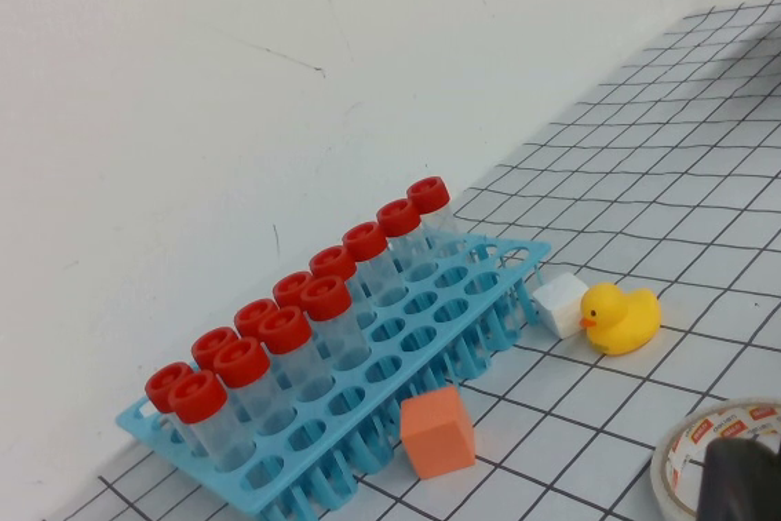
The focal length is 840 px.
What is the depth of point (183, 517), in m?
0.548
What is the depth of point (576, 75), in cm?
96.5
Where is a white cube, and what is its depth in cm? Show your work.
Position in the image: (558, 298)
Opposite edges: (550, 281), (580, 328)
Apparent span = sqrt((580 - 550)^2 + (328 - 281)^2) = 56 px
Actual span ≈ 3.9 cm
Depth = focal length * actual span / apparent span = 840 * 3.9 / 56 = 58.5 cm
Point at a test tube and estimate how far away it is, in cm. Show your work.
Position in the image: (197, 397)
Opposite edges: (185, 377), (240, 465)
Apparent span = sqrt((240 - 185)^2 + (465 - 377)^2) = 104 px
Actual span ≈ 6.0 cm
Depth = focal length * actual span / apparent span = 840 * 6.0 / 104 = 48.5 cm
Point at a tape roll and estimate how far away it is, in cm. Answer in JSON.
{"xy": [758, 418], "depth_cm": 42.0}
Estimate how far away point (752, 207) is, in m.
0.624
